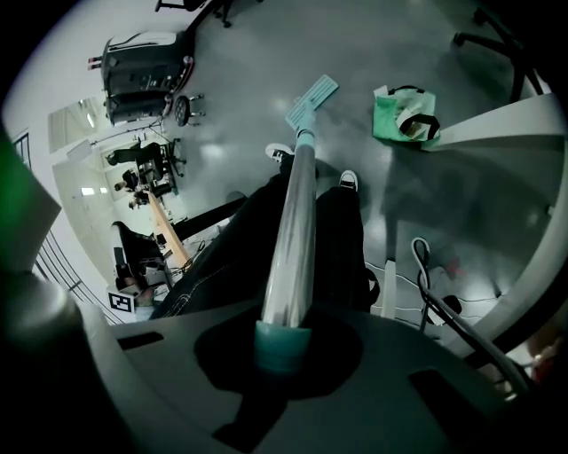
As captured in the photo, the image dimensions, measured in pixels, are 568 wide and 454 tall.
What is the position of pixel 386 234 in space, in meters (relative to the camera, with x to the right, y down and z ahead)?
(0.581, 0.036, 0.658)

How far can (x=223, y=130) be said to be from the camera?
39.41 inches

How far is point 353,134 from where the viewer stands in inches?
21.60

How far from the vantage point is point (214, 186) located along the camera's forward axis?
1.478 m

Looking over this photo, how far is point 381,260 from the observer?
2.386ft

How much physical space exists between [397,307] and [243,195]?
5.344 ft

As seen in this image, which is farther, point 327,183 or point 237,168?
point 237,168

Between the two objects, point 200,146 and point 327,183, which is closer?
point 327,183

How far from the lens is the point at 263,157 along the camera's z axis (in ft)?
3.015

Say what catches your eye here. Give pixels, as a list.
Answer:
- silver handle (292, 222)

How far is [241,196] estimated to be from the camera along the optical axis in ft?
4.122

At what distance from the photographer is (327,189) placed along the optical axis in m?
0.765

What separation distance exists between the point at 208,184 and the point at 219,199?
287mm

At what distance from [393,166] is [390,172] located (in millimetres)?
33

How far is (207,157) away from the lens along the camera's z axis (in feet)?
4.292

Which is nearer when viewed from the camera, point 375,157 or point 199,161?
point 375,157

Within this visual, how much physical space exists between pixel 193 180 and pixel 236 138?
126.6 centimetres

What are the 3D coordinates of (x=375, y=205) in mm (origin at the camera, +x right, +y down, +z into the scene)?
(493, -124, 638)
